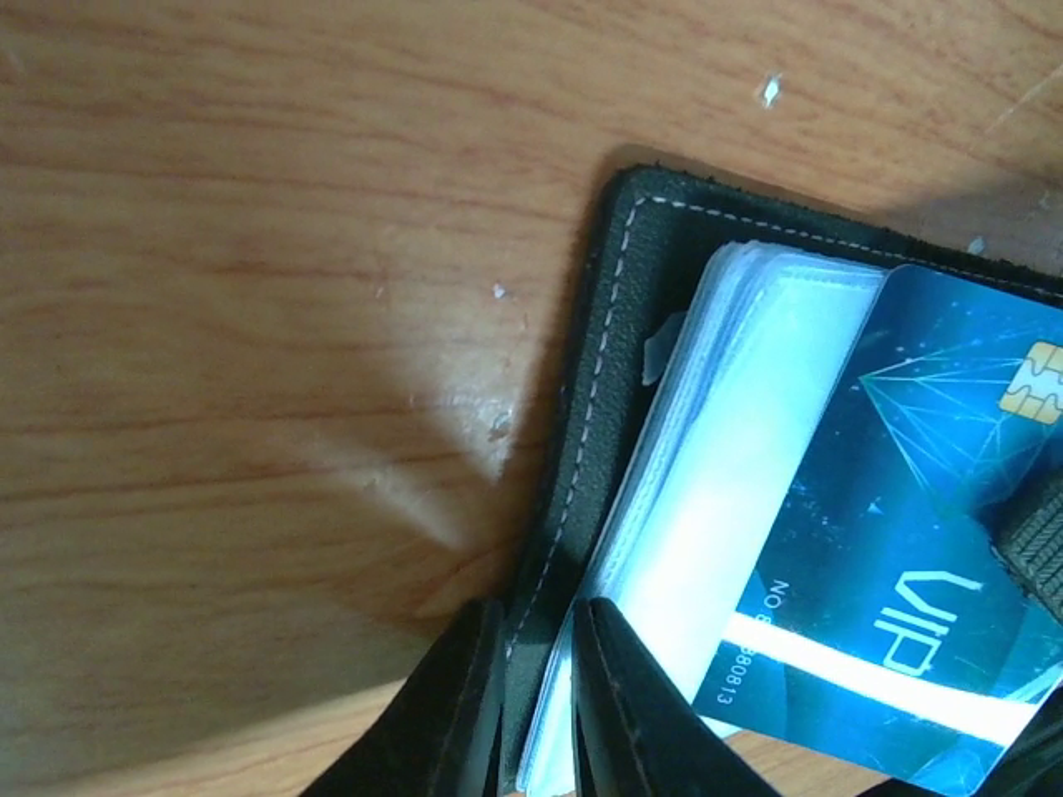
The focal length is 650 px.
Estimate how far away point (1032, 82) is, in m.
0.103
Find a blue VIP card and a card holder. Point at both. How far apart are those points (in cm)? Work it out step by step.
Blue VIP card: at (884, 646), depth ~ 10.9 cm
Card holder: at (661, 223), depth ~ 7.7 cm
Difference across the image ~ 7.7 cm
Depth difference = 10.9 - 7.7 = 3.2 cm
Total distance = sqrt(difference across the image**2 + depth difference**2) = sqrt(7.7**2 + 3.2**2) = 8.3 cm
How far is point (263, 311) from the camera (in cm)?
6.2
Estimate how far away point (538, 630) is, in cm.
9.5
